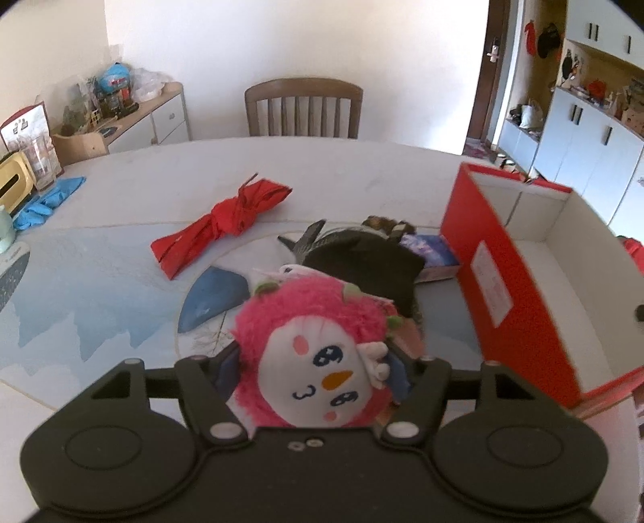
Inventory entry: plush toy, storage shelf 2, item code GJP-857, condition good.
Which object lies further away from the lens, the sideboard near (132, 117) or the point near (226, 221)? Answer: sideboard
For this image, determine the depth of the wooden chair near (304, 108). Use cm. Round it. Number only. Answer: 95
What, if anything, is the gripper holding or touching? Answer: It appears to be holding a fluffy pink plush toy between its jaws.
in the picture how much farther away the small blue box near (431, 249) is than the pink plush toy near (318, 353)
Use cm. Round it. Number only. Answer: 16
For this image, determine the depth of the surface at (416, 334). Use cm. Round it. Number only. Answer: 23
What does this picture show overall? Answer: A black gripper reaches over a round table in a home, with a pink plush toy, a red cloth-like bundle, an open red box and other small items on it.
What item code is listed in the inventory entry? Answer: GJP-857
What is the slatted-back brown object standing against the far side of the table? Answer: It is a wooden chair.
